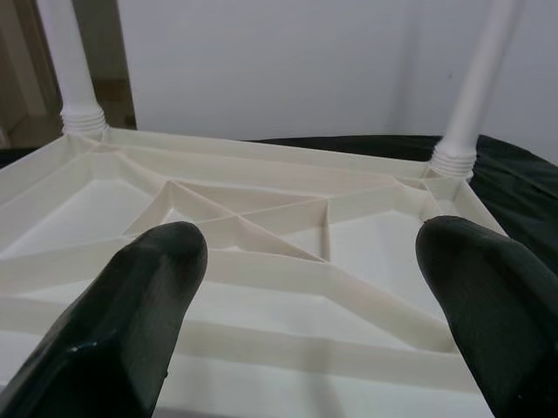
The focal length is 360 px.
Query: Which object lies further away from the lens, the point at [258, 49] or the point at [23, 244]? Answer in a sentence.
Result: Of the point at [258, 49] and the point at [23, 244], the one sitting further away is the point at [258, 49].
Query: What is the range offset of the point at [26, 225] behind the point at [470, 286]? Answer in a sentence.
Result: Relative to the point at [470, 286], the point at [26, 225] is further back by 24.0 cm.
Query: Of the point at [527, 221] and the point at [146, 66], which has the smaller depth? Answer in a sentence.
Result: For the point at [527, 221] versus the point at [146, 66], closer to the camera is the point at [527, 221].
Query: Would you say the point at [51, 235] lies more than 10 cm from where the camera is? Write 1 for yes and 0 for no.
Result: 1
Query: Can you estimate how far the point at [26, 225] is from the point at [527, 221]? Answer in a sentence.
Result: The 3D distance between the point at [527, 221] and the point at [26, 225] comes to 51.4 cm.
